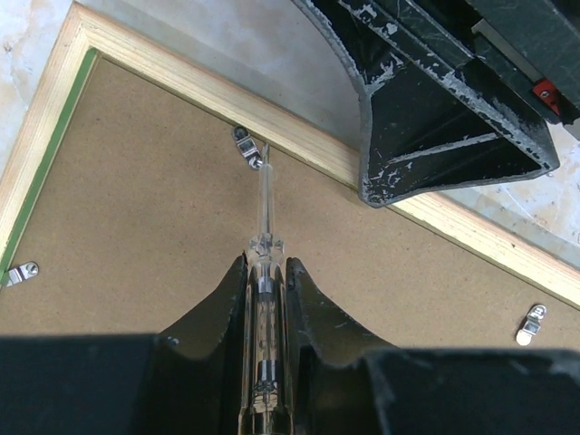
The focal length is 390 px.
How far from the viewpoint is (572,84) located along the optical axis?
0.102m

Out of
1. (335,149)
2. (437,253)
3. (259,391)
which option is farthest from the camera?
(437,253)

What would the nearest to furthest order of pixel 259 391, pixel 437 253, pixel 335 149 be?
1. pixel 259 391
2. pixel 335 149
3. pixel 437 253

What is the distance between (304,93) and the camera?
200 mm

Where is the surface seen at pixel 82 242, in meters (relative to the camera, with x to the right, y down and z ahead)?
(-0.108, 0.013, 0.198)

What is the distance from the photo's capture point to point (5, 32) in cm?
18.9

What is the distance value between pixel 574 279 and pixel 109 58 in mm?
251

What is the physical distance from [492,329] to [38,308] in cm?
24.4

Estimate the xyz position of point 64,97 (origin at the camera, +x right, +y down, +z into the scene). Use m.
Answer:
(-0.106, -0.056, 0.177)

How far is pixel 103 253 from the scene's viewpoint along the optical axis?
0.653 ft

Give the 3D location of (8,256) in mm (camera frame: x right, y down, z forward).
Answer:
(-148, 21, 196)

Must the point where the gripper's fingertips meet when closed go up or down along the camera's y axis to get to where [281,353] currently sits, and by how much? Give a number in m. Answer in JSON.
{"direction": "down", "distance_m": 0.018}

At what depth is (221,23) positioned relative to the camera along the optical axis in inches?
7.58

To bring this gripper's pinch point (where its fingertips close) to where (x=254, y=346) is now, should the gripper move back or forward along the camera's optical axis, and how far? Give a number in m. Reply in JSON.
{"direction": "back", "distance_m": 0.043}

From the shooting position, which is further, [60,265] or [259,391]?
[60,265]

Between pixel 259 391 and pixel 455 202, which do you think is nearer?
pixel 259 391

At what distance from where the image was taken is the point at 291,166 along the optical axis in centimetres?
19.5

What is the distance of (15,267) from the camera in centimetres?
19.7

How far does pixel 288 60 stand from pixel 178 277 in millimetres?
125

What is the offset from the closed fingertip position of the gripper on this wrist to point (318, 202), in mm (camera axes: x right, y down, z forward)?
(22, -27, 50)

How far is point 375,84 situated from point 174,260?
5.32 inches

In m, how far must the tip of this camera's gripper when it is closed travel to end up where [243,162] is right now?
0.067

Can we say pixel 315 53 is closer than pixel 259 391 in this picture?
No

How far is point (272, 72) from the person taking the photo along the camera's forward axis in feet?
0.648

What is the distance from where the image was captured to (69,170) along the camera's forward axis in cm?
19.2

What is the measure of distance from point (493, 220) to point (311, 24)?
0.140 metres

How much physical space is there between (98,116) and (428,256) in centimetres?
18.1
